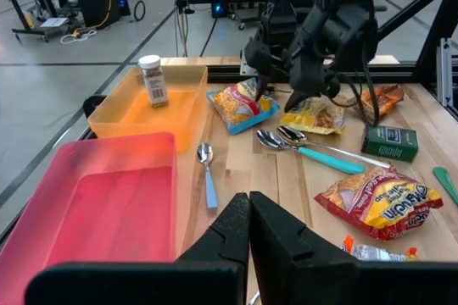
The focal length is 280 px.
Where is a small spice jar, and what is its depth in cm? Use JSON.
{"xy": [148, 62], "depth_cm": 58.4}
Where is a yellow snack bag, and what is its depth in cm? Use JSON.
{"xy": [315, 117], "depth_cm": 52.1}
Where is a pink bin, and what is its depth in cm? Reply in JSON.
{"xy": [97, 217], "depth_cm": 41.1}
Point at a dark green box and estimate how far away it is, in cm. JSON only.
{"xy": [390, 142], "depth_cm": 45.7}
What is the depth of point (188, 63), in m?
0.84
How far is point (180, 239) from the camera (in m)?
0.38
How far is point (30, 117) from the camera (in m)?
2.47
